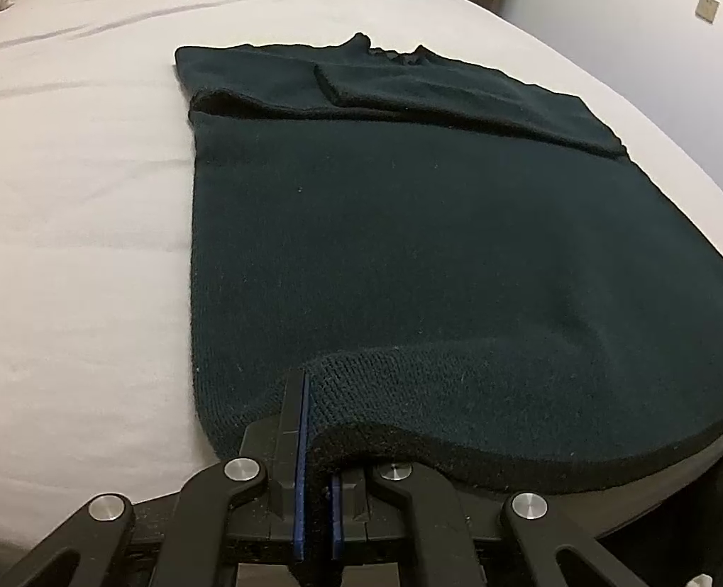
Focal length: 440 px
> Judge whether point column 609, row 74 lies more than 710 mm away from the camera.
yes
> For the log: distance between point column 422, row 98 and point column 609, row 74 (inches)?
about 68.7 in
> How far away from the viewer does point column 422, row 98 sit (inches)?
about 16.1 in
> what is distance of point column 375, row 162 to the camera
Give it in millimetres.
about 317 mm
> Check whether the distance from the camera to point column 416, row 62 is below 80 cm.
yes
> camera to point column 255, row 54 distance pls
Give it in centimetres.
about 42.8 cm
